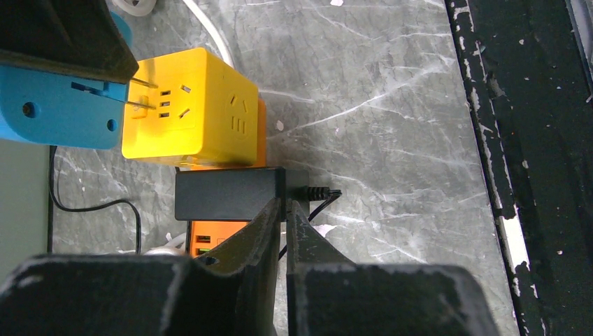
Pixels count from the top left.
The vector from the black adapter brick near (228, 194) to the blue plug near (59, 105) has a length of 8 cm.
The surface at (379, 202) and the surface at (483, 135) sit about 8 cm from each other.
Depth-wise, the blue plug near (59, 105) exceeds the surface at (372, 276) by 9 cm.
